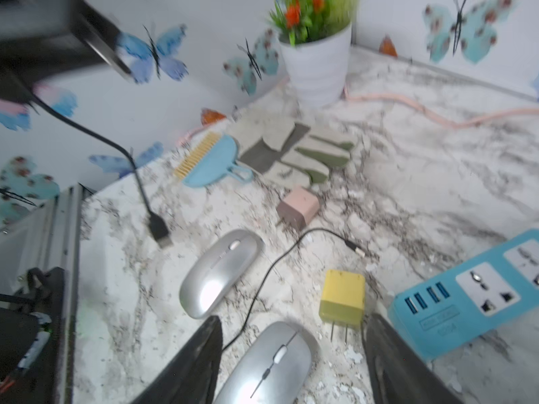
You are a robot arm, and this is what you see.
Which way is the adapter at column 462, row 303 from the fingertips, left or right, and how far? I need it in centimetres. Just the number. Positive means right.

14.6

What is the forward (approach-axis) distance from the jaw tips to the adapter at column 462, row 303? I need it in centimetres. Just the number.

7.3

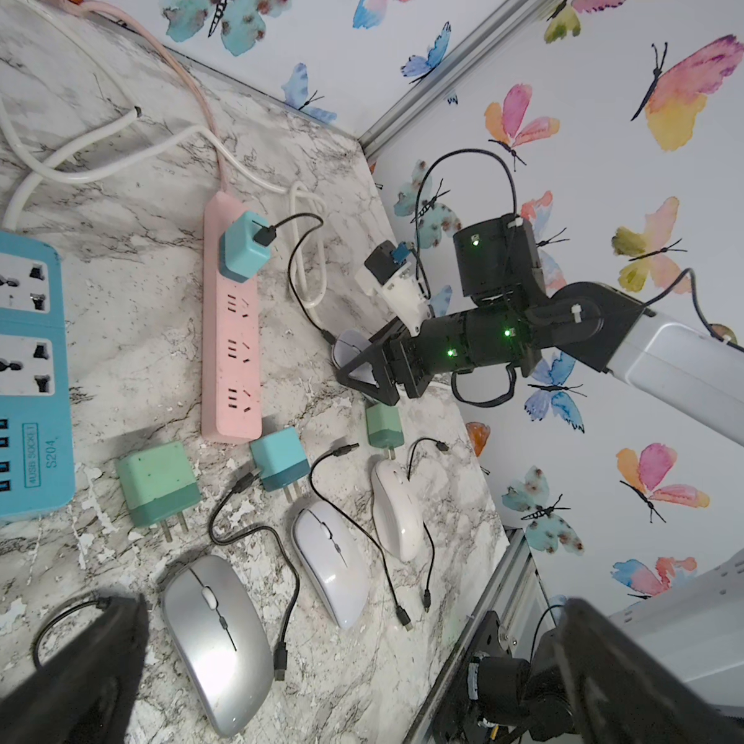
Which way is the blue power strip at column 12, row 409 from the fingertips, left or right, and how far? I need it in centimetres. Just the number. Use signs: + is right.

-18.2

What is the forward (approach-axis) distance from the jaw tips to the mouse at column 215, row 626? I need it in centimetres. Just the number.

11.9

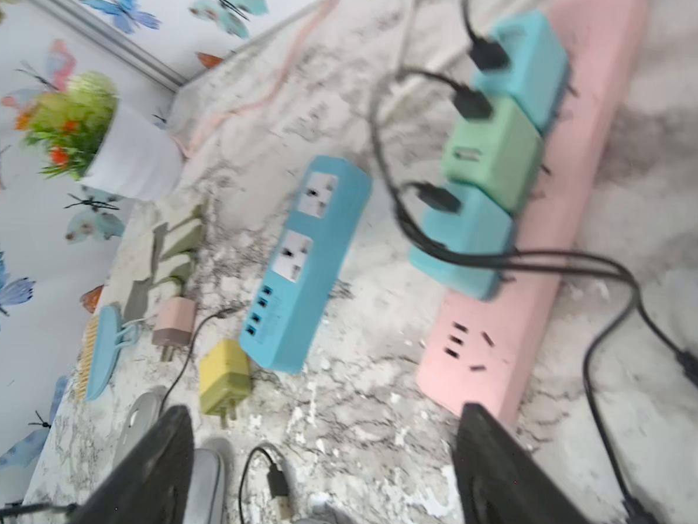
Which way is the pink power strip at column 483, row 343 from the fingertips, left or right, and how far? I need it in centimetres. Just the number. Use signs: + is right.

8.0

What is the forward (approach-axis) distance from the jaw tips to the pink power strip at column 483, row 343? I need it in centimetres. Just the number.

7.8

